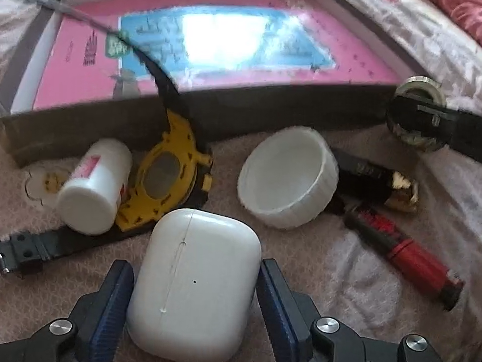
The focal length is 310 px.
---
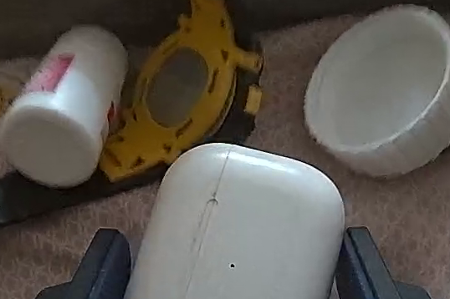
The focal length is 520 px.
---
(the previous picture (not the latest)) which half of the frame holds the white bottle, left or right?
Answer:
left
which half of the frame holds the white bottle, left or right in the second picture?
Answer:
left
